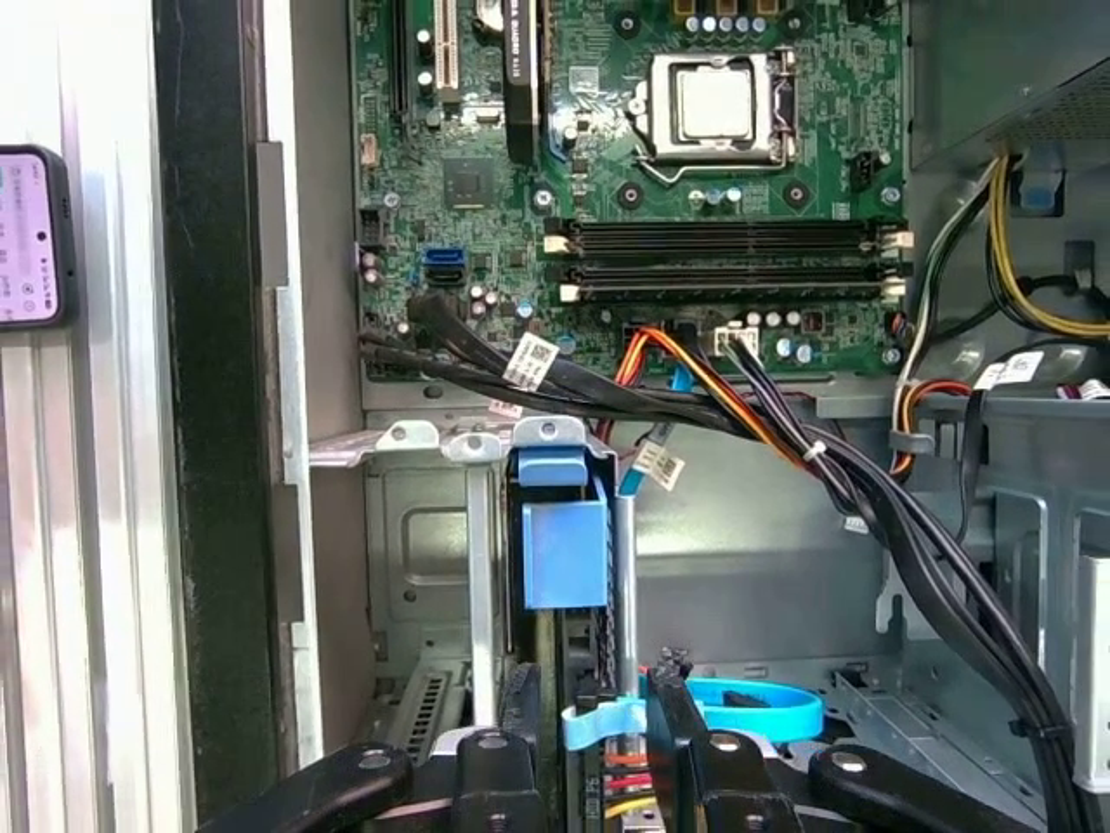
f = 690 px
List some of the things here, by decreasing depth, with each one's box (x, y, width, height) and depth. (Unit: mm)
black cable bundle: [926, 274, 153, 73]; 322 mm
green motherboard: [352, 0, 559, 375]; 301 mm
black RAM slot: [555, 220, 333, 40]; 300 mm
smartphone: [0, 146, 78, 185]; 297 mm
yellow cable: [890, 378, 83, 98]; 294 mm
black RAM slot: [388, 0, 23, 128]; 294 mm
yellow cable: [989, 160, 121, 178]; 293 mm
black RAM slot: [560, 264, 323, 40]; 291 mm
yellow cable: [614, 331, 33, 56]; 271 mm
yellow cable: [642, 328, 158, 137]; 257 mm
black cable bundle: [364, 295, 739, 538]; 217 mm
blue plastic latch: [562, 679, 262, 72]; 174 mm
blue plastic latch: [522, 479, 88, 130]; 166 mm
blue plastic latch: [517, 446, 71, 42]; 164 mm

